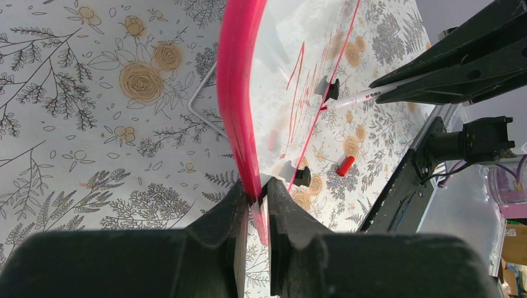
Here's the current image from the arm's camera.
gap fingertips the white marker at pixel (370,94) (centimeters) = 16.8
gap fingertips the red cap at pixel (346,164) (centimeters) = 29.9
